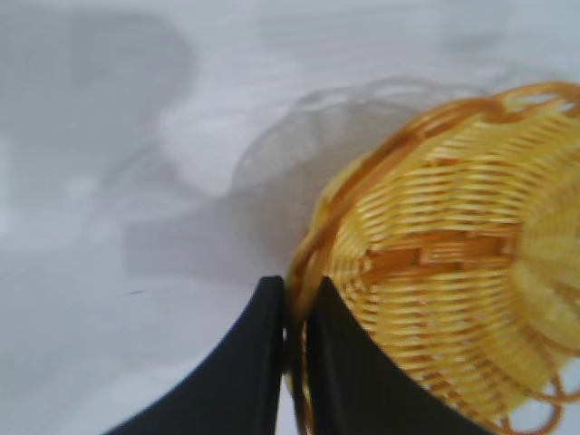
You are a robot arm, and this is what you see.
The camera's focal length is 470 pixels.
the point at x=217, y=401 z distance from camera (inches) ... 2.7
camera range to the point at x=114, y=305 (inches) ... 6.8
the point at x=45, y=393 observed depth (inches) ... 6.7
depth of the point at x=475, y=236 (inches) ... 7.3
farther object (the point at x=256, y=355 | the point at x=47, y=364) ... point at x=47, y=364
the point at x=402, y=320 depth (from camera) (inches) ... 6.9
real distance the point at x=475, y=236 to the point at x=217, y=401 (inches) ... 5.6
